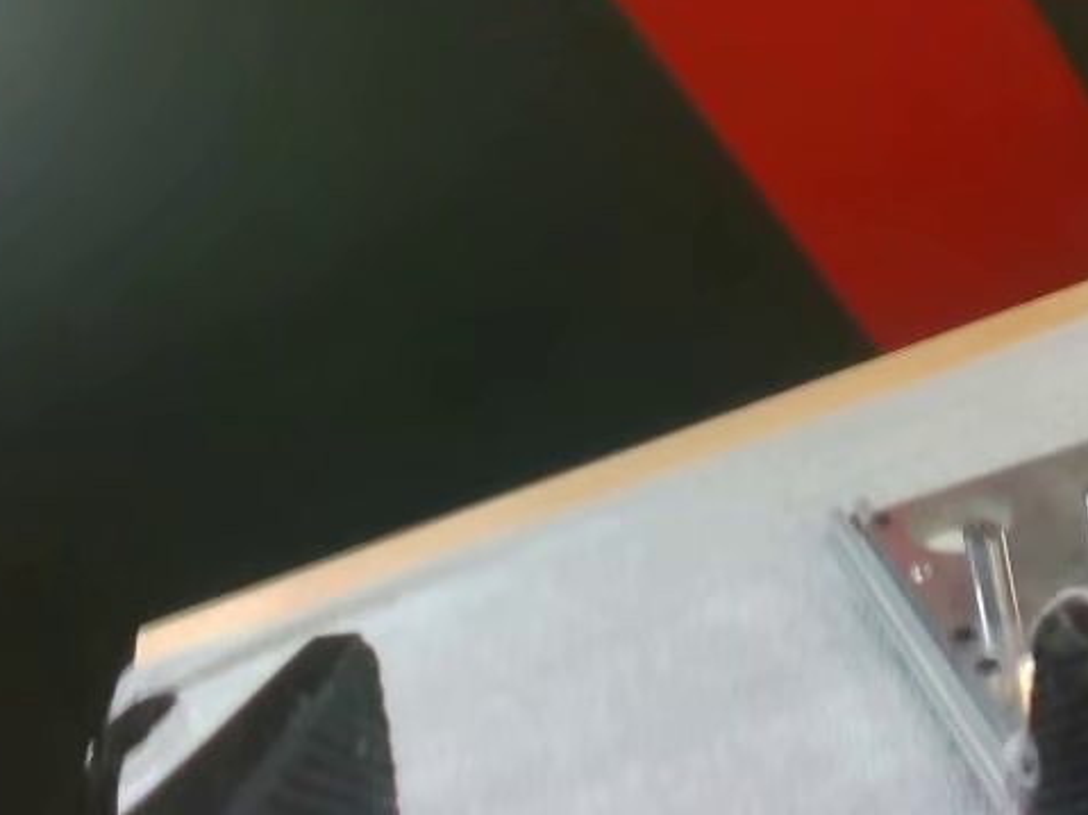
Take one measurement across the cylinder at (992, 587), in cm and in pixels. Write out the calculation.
Physical span ≈ 5.5 cm
Edge pixels: (981, 521), (1003, 654)
Apparent span = √((1003 - 981)² + (654 - 521)²) = 135 px
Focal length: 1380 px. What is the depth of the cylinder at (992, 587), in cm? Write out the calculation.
Distance = focal length · physical span / apparent span = 1380 · 5.5 / 135 = 56.2 cm
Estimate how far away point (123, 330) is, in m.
1.127
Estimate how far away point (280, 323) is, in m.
1.157
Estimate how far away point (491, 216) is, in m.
1.168
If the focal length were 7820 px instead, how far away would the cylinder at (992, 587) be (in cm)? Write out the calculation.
Distance = focal length · physical span / apparent span = 7820 · 5.5 / 135 = 318.6 cm
